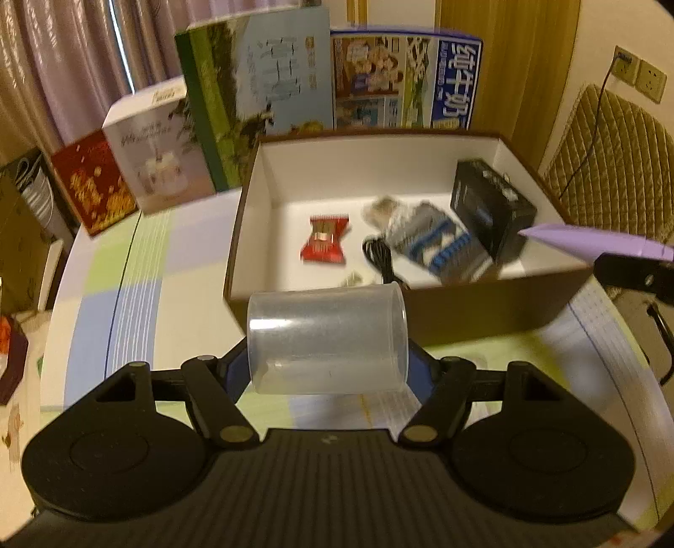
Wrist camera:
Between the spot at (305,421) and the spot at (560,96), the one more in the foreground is the spot at (305,421).
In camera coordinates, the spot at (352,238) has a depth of 40.2 centimetres.
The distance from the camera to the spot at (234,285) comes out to 23.1 centimetres.
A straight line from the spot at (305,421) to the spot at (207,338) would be 14.0 centimetres long.
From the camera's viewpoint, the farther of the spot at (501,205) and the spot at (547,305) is the spot at (501,205).
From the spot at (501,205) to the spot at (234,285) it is 29.2 centimetres.
